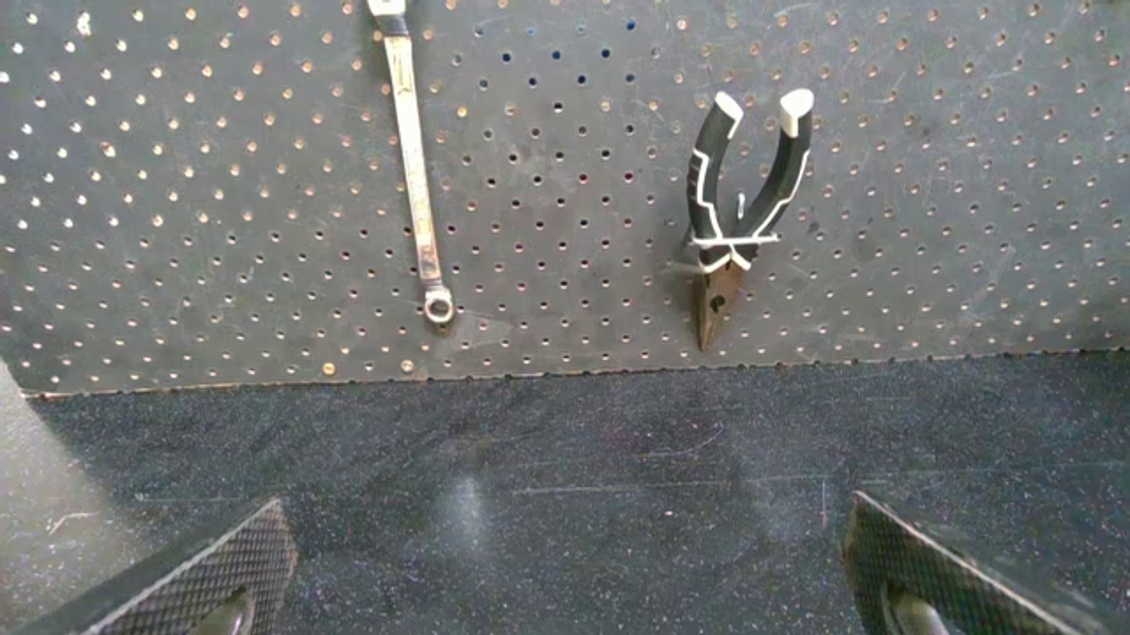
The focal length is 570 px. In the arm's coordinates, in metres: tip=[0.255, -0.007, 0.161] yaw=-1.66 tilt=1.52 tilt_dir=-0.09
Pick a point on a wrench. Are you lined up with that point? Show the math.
Wrench: at (419, 159)
Going straight down, the gripper lands: below the picture
Error right in the picture ≈ -0.090 m
Error up in the picture ≈ 0.244 m
Picture right, in the arm's axes = (cos(yaw), sin(yaw)) = (cos(-1.66), sin(-1.66)) = (-0.089, -0.996)
Picture up, in the arm's axes = (-sin(yaw), cos(yaw)) = (0.996, -0.089)
Move = error right × picture right + error up × picture up = -0.090 × (-0.089, -0.996) + 0.244 × (0.996, -0.089) = (0.251, 0.068) m
Target = tip + move = (0.255, -0.007) + (0.251, 0.068) = (0.506, 0.061) m
Distance to move = √(0.251² + 0.068²) = 0.260 m
Lined up (within 0.02 m)? 0.260 ≥ 0.02, so no
